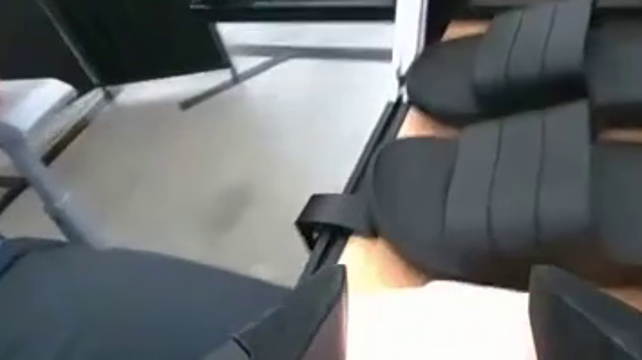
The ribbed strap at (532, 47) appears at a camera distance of 38.6 cm.
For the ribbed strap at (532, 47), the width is 7.2 cm.
